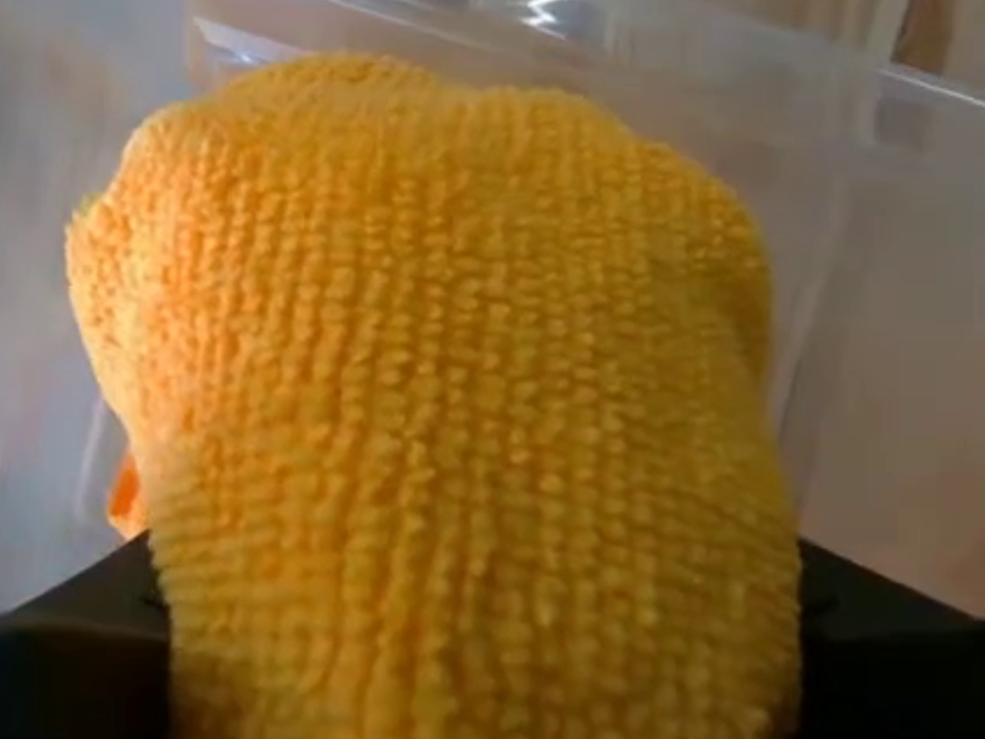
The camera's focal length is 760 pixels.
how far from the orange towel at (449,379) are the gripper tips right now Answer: 5.4 centimetres
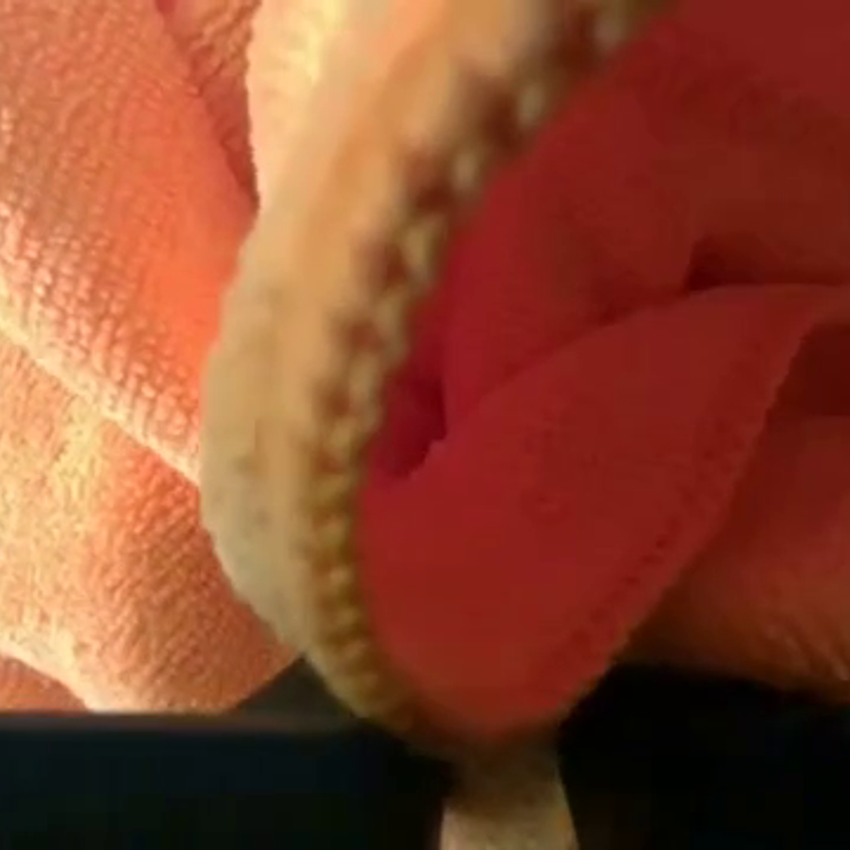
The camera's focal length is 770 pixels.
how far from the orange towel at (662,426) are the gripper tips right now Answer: 4.0 centimetres
